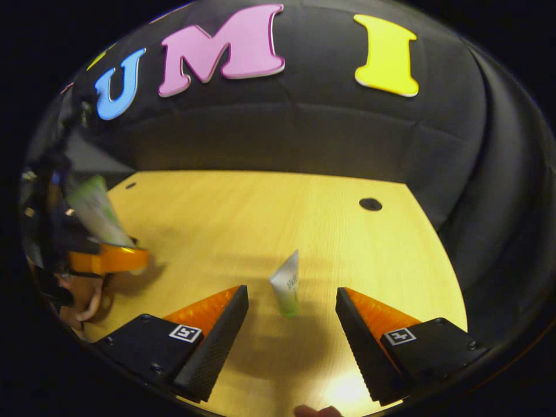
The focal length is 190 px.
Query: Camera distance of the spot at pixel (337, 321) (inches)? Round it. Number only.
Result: 7
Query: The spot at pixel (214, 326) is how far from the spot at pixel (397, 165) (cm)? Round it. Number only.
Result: 53
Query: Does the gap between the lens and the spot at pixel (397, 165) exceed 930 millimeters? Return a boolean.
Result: False
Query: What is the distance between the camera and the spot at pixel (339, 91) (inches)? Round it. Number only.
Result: 12
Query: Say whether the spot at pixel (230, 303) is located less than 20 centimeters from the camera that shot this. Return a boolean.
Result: True
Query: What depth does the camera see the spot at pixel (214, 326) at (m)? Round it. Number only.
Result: 0.08
